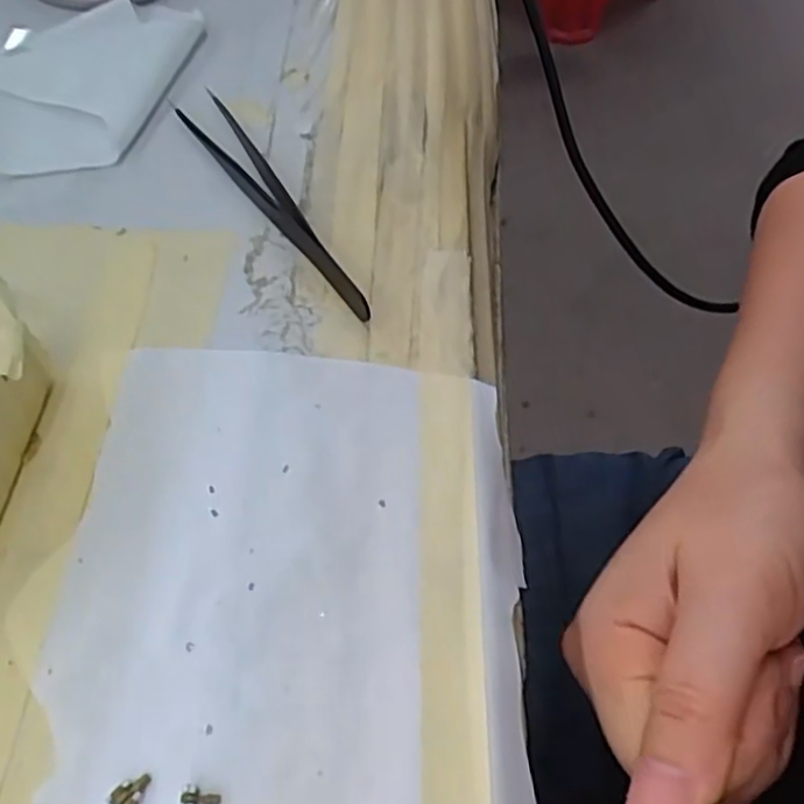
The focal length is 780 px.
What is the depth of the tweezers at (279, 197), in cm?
26.1
